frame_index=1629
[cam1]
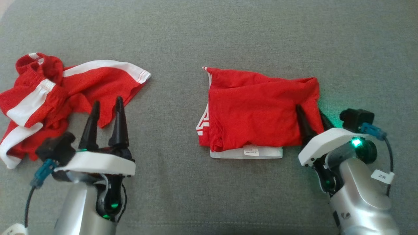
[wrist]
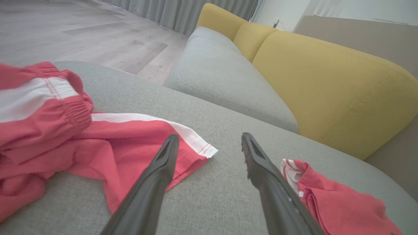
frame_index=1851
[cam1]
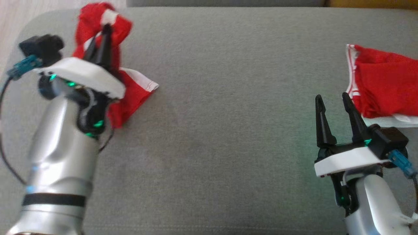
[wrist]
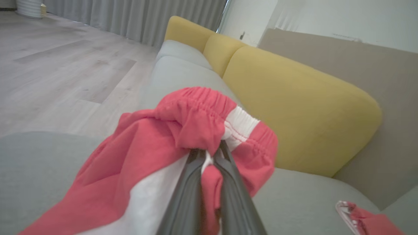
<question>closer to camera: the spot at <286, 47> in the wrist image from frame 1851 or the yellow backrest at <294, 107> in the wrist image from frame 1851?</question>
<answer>the yellow backrest at <294, 107> in the wrist image from frame 1851</answer>
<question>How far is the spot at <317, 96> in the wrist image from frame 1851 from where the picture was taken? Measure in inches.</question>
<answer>23.9 inches</answer>
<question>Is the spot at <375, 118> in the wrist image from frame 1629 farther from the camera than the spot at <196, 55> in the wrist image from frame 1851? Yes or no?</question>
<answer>no</answer>
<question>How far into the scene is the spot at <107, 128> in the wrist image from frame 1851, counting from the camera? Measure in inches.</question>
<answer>34.7 inches</answer>
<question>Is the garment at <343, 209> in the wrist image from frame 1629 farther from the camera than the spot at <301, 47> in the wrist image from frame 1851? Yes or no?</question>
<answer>no</answer>
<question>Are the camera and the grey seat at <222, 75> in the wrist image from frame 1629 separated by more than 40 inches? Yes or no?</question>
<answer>no</answer>
